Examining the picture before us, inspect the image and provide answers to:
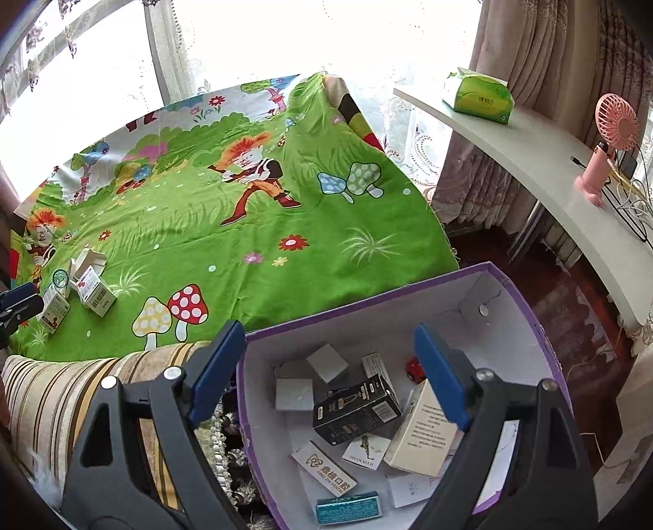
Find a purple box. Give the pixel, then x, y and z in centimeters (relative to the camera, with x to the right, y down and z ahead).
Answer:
(526,314), at (22.5, 6.9, 21.7)

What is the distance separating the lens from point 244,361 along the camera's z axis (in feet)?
0.68

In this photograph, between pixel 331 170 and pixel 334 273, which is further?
pixel 331 170

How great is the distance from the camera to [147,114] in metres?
0.47

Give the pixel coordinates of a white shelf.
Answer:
(530, 162)

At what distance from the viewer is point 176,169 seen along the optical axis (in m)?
0.46

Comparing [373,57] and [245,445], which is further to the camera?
[373,57]

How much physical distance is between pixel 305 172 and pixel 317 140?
8.5cm

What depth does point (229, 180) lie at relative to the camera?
1.354 ft

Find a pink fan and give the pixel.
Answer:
[608, 142]

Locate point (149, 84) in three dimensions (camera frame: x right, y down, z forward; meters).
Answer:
(-0.510, -0.478, 0.442)

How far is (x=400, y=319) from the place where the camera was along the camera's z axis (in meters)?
0.30

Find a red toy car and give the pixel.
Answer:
(414,369)

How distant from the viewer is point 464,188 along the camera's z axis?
882 millimetres

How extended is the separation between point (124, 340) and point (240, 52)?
683 mm

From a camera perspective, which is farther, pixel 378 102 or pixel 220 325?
pixel 378 102

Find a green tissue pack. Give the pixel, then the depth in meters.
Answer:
(482, 95), 0.341 meters

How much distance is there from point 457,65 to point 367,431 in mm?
904

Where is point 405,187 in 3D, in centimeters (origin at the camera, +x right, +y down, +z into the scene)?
(9.8, -8.8, 31.5)

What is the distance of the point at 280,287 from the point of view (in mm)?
256

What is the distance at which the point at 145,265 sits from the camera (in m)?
0.29

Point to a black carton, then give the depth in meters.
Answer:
[355, 407], 0.205 meters

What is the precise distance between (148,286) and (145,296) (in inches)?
0.63
